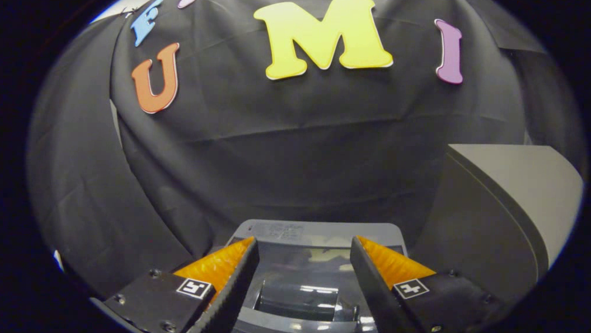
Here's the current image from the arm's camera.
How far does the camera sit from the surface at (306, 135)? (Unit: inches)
Maybe 15.1 in.
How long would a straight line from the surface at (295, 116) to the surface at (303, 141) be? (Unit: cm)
Somewhere around 6.2 cm.
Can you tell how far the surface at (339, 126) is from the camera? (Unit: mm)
Somewhere near 365 mm.
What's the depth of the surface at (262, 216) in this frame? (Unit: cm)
Looks like 49.8 cm.
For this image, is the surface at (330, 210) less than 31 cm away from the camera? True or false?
false
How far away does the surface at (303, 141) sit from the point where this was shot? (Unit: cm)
Somewhere near 39.1 cm.
